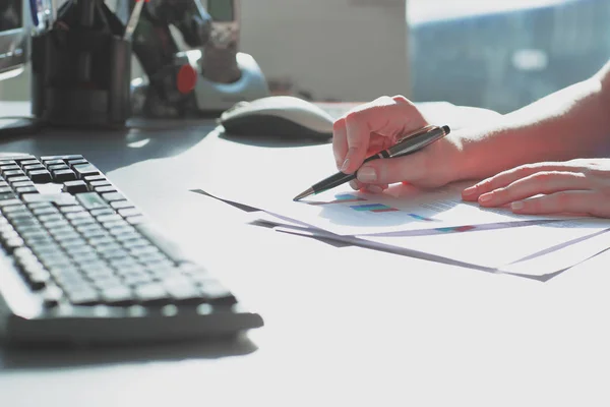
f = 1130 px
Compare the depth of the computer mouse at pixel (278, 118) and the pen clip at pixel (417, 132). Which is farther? the computer mouse
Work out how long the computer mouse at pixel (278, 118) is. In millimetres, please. 116 millimetres
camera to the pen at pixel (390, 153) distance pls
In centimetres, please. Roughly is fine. 86 centimetres
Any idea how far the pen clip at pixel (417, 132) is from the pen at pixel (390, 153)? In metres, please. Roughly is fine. 0.04 metres
